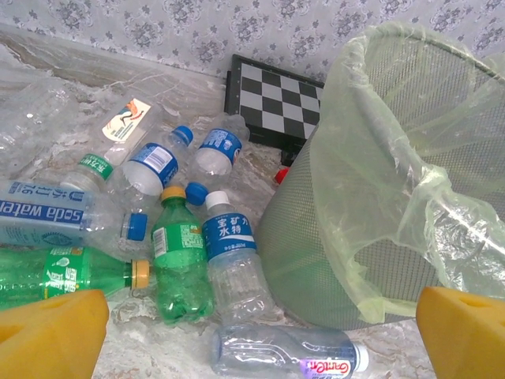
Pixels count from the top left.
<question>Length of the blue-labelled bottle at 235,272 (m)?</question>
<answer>0.161 metres</answer>
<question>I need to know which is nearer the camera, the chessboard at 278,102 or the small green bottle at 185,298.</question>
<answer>the small green bottle</answer>
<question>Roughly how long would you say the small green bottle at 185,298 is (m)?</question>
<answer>0.159 metres</answer>
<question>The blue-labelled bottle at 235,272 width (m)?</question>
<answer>0.058 metres</answer>
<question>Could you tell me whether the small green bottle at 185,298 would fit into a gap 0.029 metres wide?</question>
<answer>nope</answer>
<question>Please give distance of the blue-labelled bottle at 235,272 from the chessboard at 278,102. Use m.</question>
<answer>0.339 metres</answer>
